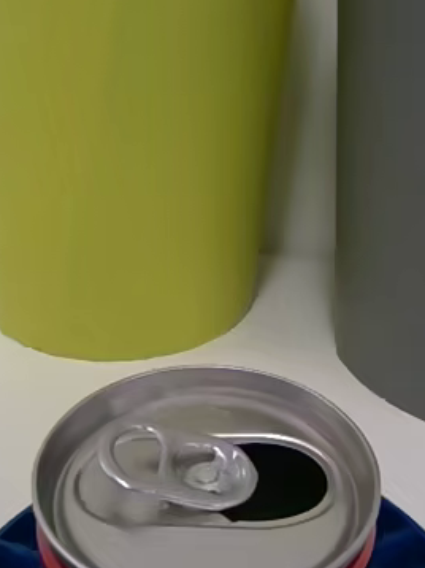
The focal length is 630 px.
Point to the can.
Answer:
(210, 535)

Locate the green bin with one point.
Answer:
(95, 75)

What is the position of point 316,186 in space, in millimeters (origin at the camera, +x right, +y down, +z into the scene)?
(69, -65, 419)

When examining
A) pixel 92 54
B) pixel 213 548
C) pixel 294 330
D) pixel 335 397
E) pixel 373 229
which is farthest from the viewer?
pixel 294 330

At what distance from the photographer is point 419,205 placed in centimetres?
23.8

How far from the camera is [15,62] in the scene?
0.245m

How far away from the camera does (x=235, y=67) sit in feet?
0.875

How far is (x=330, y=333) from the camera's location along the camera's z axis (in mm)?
344

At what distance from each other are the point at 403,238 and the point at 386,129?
4.3 centimetres

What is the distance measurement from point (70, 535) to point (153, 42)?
7.80 inches

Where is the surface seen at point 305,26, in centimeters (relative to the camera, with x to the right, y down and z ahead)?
(5.6, -15.6, 38.2)

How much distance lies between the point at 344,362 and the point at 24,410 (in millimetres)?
155

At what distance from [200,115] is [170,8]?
45 mm

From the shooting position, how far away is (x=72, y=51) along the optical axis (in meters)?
0.240

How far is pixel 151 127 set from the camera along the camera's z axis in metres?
0.261

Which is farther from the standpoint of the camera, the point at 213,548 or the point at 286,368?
the point at 286,368

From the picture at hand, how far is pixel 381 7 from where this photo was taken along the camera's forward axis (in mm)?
224

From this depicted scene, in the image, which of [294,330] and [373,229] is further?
[294,330]

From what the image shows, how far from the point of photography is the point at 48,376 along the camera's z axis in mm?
299
